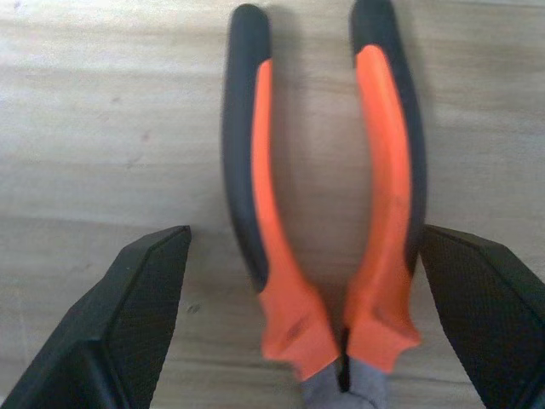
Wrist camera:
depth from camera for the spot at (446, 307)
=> About 8.2 cm.
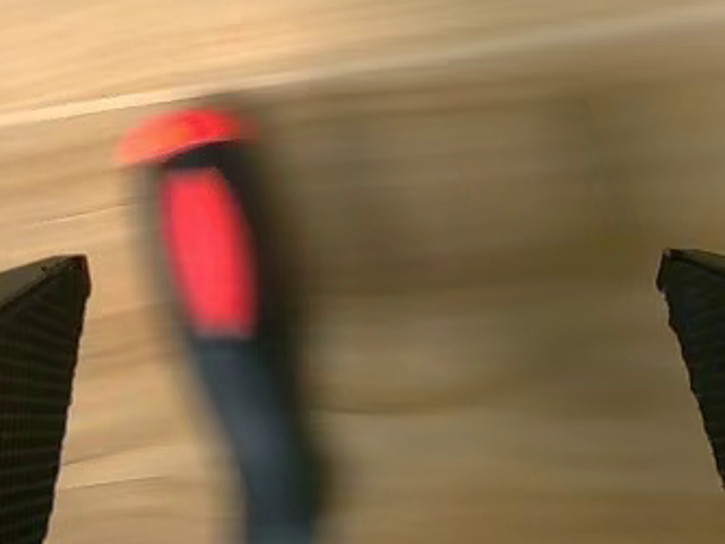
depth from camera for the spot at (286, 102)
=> About 17.8 cm.
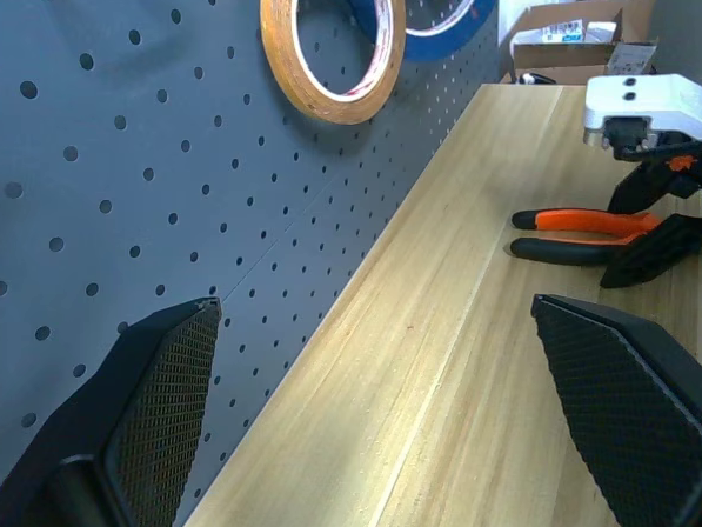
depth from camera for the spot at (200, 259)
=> About 22.5 cm.
